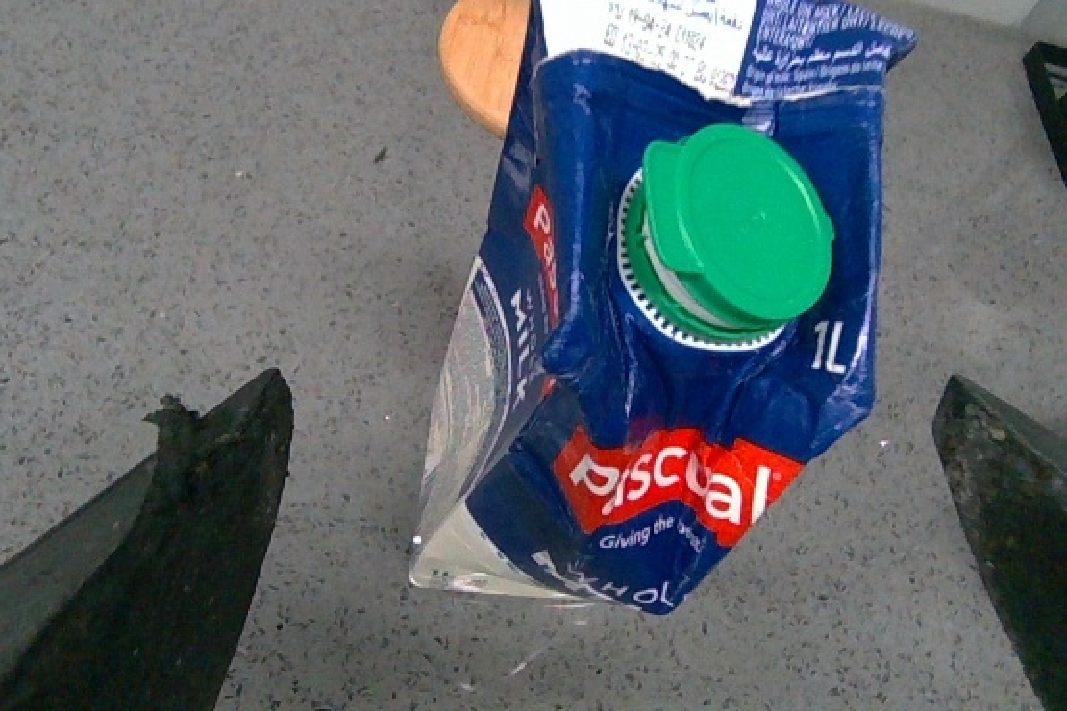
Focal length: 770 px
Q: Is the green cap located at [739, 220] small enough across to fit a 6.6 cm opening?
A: Yes.
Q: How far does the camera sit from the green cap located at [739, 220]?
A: 109 mm.
